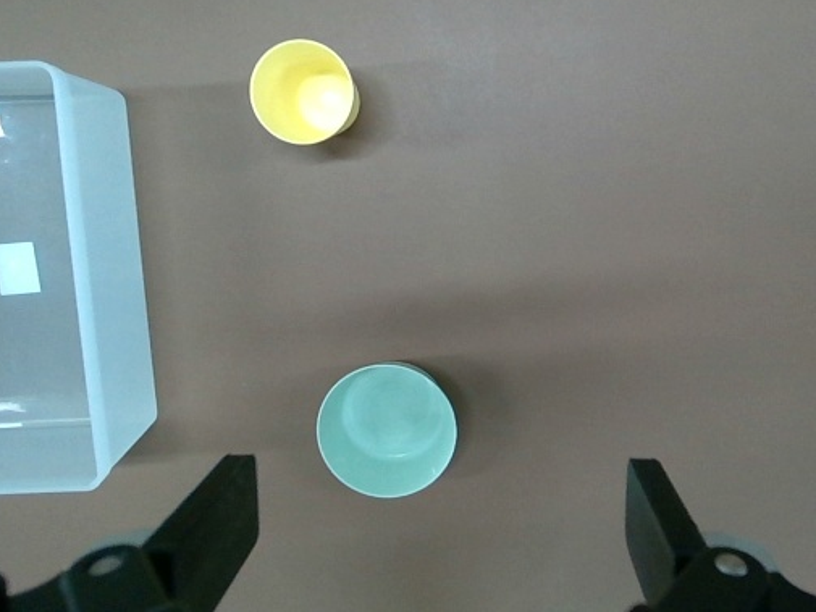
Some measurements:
Input: Would you say the yellow cup is to the left of my fingertips? Answer yes or no.
Output: Yes
Input: Answer left or right: which side of the mint-green bowl @ <388, 433> is the hand on in the photo?
Output: Right
Input: Looking from the yellow cup in the image, is the mint-green bowl @ <388, 433> up or down?
Output: Down
Input: would the gripper's fingertips end up beyond the mint-green bowl @ <388, 433> after going 0.18 meters forward? Answer yes or no.
Output: No
